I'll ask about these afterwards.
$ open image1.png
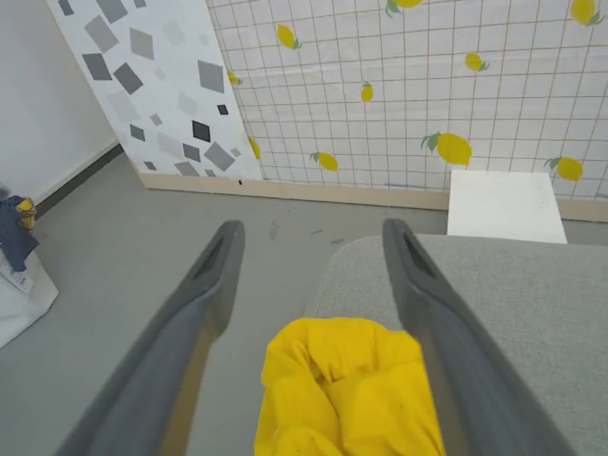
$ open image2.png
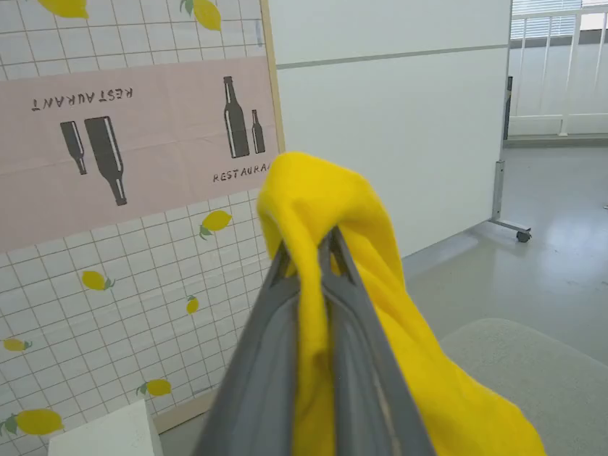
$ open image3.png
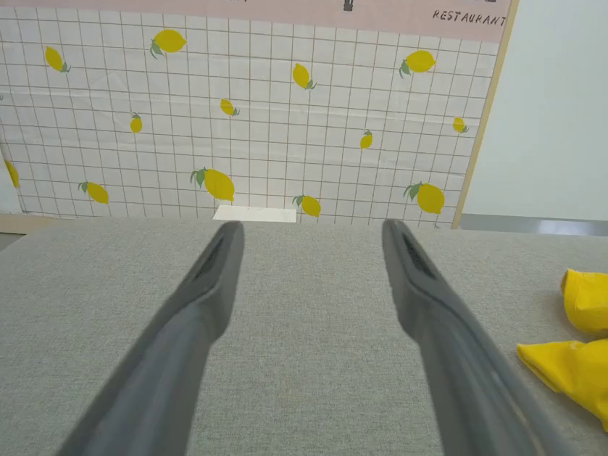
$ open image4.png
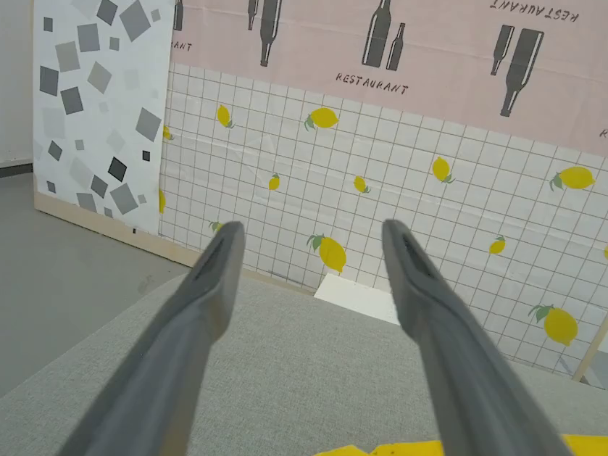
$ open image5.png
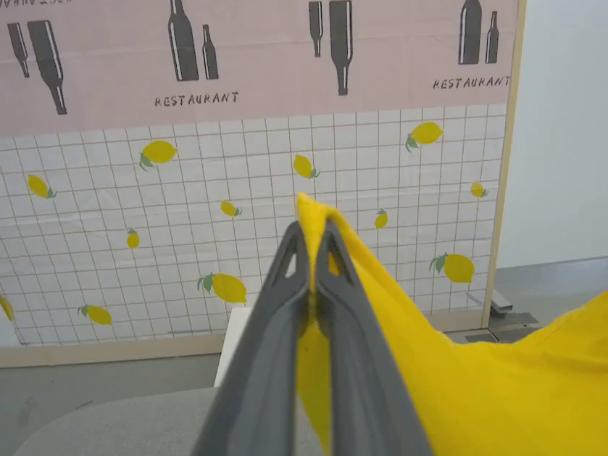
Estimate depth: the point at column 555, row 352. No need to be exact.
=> Roughly 11 inches from the viewpoint.
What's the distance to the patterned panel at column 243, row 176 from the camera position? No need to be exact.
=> Its depth is about 31 inches.
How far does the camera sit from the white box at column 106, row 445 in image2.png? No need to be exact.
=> It's 31 inches away.
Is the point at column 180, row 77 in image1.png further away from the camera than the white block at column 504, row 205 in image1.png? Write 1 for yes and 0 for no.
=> 1
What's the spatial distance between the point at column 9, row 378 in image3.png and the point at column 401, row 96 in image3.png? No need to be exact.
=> Estimated: 35 inches.
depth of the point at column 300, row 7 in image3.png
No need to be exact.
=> Close to 30 inches.
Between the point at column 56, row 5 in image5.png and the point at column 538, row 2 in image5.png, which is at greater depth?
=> Looks like the point at column 538, row 2 in image5.png.
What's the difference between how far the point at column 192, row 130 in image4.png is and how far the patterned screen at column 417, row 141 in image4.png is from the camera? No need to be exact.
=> 6 inches.
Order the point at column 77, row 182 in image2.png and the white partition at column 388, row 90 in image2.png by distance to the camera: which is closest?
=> The closer one is the point at column 77, row 182 in image2.png.
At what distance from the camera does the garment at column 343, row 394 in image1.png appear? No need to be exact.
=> It's roughly 11 inches from the lens.
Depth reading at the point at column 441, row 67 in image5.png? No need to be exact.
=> Depth: 29 inches.
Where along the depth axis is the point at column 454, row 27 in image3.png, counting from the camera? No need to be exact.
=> Approximately 31 inches.
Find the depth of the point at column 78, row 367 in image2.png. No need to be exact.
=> Close to 31 inches.
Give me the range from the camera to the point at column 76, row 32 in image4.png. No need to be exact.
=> Depth: 39 inches.
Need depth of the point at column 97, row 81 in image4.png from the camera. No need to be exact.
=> That's 40 inches.
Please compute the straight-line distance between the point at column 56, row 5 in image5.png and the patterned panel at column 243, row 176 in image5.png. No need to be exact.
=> 19 inches or so.
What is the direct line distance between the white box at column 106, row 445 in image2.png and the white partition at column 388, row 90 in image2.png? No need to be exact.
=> Estimated: 51 inches.
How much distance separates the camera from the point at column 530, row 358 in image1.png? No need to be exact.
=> That's 13 inches.
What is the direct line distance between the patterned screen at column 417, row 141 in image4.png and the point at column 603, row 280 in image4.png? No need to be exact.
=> roughly 21 inches
